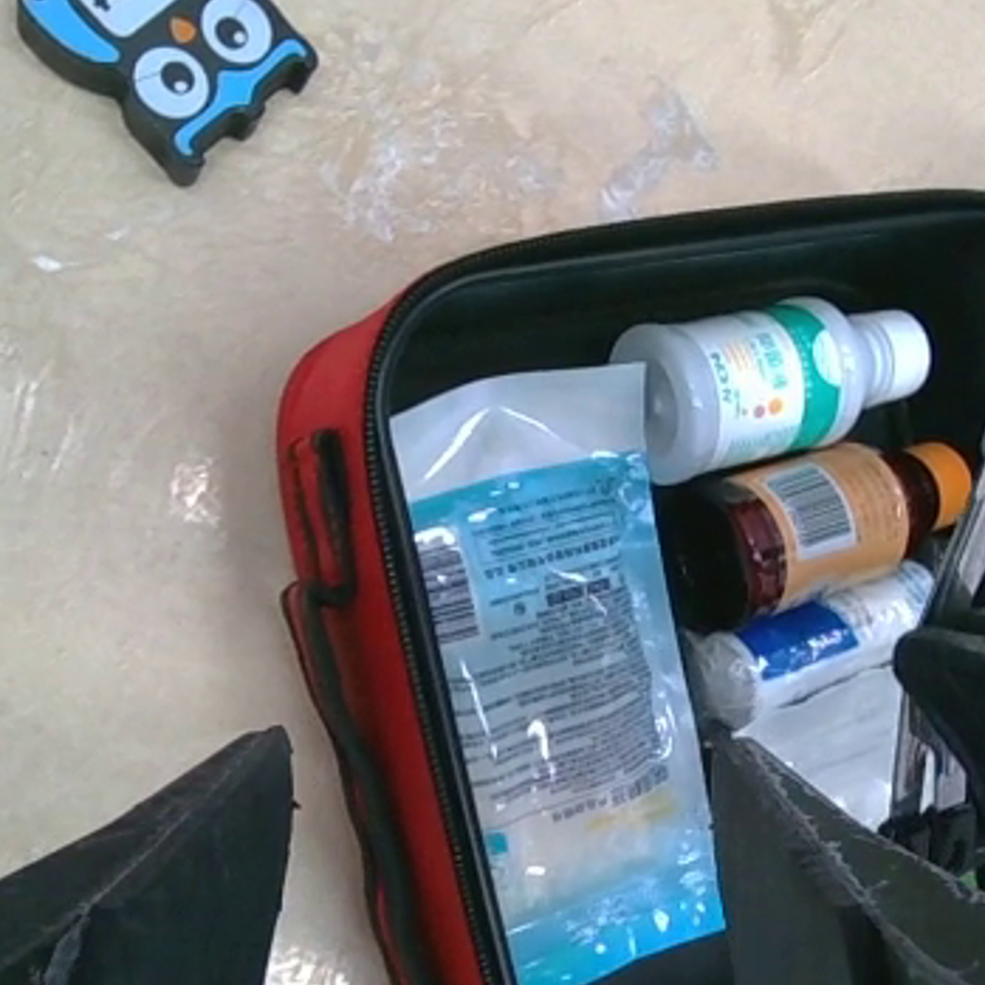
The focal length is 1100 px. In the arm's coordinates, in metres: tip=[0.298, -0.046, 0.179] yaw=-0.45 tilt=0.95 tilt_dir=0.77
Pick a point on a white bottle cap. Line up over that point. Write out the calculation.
White bottle cap: pixel (896, 340)
Going straight down, the gripper lands at: (289, 682)
Gap right in the image ~ 0.183 m
Gap up in the image ~ 0.101 m
Image right, in the arm's axes = (cos(yaw), sin(yaw)) = (cos(-0.45), sin(-0.45)) = (0.900, -0.435)
Image up, in the arm's axes = (-sin(yaw), cos(yaw)) = (0.435, 0.900)
Move = gap right * image right + gap up * image up = 0.183 * (0.900, -0.435) + 0.101 * (0.435, 0.900) = (0.209, 0.011) m
Target = tip + move = (0.298, -0.046) + (0.209, 0.011) = (0.507, -0.035) m
Length of the move = sqrt(0.209**2 + 0.011**2) = 0.209 m
Already lined up (within 0.02 m)? 0.209 >= 0.02, so no
